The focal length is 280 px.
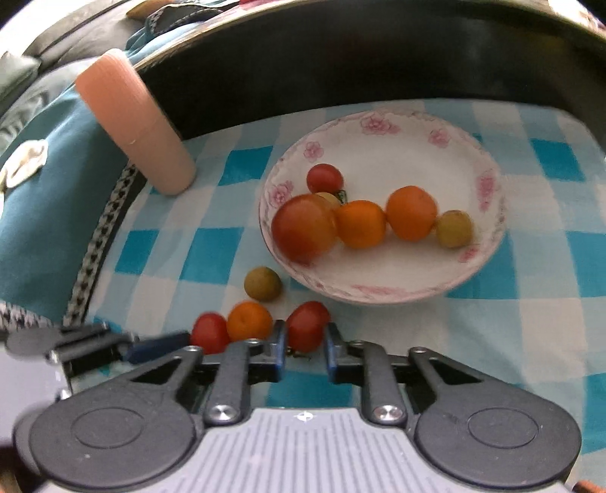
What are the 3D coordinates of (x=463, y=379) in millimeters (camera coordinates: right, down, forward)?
(48, 35, 71)

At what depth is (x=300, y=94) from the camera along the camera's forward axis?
280 millimetres

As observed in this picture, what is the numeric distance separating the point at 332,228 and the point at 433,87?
0.703 ft

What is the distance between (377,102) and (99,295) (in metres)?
0.382

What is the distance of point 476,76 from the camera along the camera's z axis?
0.201 metres

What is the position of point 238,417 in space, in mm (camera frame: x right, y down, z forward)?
(-15, 35, 56)

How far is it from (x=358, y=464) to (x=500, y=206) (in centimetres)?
17.5

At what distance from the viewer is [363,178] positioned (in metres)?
0.222

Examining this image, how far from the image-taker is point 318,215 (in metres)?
0.160

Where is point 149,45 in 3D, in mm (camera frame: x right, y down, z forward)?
(-285, -403, 344)

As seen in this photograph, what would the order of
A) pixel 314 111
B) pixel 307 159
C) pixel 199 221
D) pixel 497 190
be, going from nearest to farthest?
pixel 497 190, pixel 307 159, pixel 199 221, pixel 314 111

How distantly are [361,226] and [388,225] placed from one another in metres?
0.030

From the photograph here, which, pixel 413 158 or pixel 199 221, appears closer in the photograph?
pixel 413 158

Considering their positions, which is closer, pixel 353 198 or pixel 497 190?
pixel 497 190

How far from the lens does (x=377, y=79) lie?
0.242 meters

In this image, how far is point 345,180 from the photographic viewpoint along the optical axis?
226mm

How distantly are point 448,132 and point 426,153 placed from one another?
0.028 meters

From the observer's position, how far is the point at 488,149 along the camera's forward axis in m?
0.205

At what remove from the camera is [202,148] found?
33.6 cm

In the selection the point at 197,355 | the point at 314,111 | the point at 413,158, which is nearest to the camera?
the point at 197,355

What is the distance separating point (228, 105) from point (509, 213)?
326 millimetres

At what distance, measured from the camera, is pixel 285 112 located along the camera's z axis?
0.307 m

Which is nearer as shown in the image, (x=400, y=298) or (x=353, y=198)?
(x=400, y=298)
